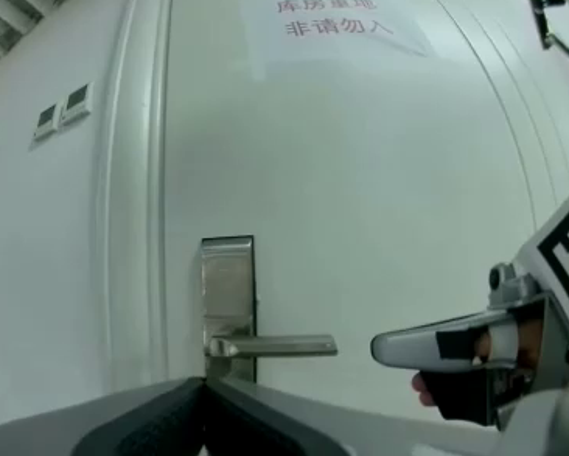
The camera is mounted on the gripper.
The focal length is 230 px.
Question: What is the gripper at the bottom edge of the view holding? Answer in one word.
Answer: Nothing

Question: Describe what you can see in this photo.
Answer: A pale door with a metal lever handle fills most of the view, and a paper sign with red Chinese writing is stuck near the top. Two small white devices with dark screens are on the wall to the left. On the right is a gripper-like device with a grey tip and a black-and-white marker, with part of a hand showing.

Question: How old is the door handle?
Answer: The photo doesn't show how old the handle is, so I can't tell.

Question: Say which is nearer to the lens: pixel (244, 148) or the lock plate located at (229, 294).
Answer: the lock plate located at (229, 294)

Question: How far is pixel (39, 100) from me, looking through this camera? Use centimeters. A rough figure will do.
Answer: 38cm

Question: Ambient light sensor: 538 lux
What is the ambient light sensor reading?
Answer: The ambient light sensor reads 538 lux.

Question: Find the depth of pixel (302, 310). Use centimeters. A rough figure will do.
Answer: 28cm

